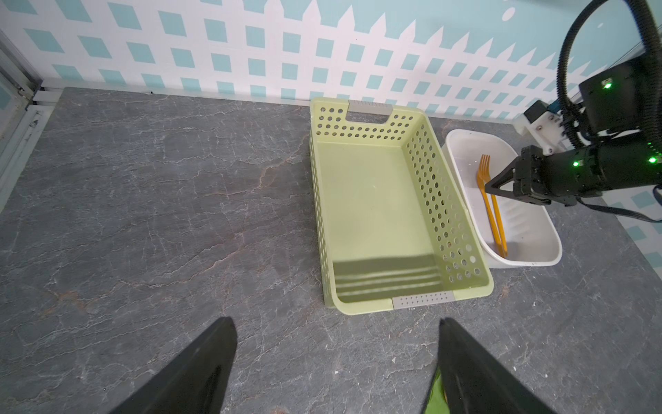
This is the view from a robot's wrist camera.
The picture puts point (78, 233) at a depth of 28 centimeters.
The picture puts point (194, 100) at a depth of 41 centimeters.
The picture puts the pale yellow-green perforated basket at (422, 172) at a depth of 41 centimeters.
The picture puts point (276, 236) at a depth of 33 centimeters.
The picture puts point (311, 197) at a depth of 38 centimeters.
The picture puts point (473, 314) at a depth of 35 centimeters.
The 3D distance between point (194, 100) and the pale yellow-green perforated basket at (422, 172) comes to 42 centimeters.
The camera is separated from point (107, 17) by 33 centimeters.
